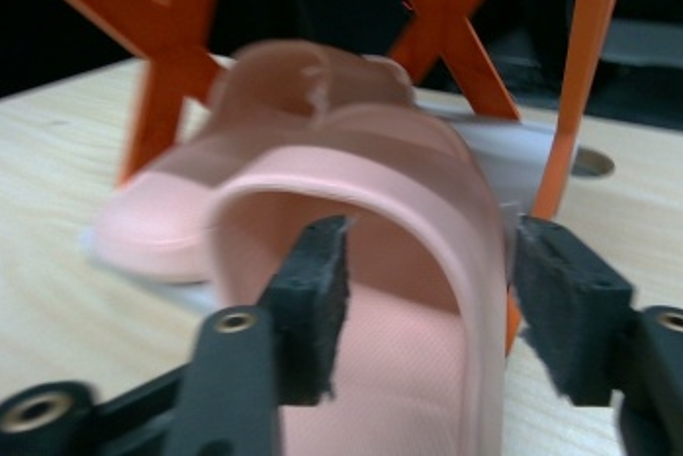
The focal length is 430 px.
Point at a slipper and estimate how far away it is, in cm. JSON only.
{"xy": [292, 79], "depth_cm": 29.6}
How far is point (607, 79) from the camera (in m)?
1.010
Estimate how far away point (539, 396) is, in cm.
16.7
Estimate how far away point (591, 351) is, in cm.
7.2
